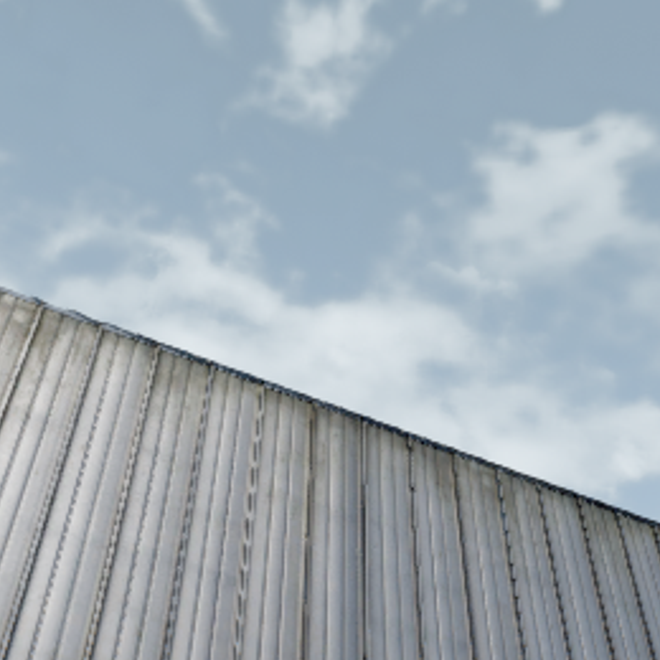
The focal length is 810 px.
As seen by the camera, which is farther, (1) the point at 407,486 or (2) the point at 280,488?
(1) the point at 407,486

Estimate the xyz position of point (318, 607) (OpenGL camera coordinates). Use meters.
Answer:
(-0.28, -5.84, -18.11)

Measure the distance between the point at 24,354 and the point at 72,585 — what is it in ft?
16.6

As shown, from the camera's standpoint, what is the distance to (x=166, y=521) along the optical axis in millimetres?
17400

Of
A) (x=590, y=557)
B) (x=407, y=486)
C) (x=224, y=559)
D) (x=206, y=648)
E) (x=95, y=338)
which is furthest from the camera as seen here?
(x=590, y=557)

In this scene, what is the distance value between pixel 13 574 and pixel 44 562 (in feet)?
1.94

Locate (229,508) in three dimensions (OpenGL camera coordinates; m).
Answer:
(-2.23, -3.86, -18.34)

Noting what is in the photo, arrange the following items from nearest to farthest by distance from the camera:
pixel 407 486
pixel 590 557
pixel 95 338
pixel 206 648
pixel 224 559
pixel 206 648
pixel 224 559
pixel 95 338
pixel 407 486
pixel 590 557

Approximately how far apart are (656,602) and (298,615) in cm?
1135

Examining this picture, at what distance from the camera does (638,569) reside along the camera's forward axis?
2405 cm

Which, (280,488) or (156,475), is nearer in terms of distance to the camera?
(156,475)

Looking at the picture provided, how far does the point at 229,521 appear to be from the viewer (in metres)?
18.2

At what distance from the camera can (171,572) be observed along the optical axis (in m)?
16.8

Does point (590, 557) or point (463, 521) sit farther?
point (590, 557)

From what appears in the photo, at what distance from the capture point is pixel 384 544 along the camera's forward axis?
65.5ft

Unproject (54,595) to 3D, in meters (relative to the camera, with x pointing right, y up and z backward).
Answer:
(-5.08, -4.81, -15.42)

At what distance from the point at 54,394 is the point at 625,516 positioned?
16981 mm

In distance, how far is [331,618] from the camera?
18.1 m

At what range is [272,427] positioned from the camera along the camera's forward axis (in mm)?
20268

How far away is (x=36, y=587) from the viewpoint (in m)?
15.3

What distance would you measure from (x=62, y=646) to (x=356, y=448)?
8693mm

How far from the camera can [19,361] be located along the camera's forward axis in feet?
57.7

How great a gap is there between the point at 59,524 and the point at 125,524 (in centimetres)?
133
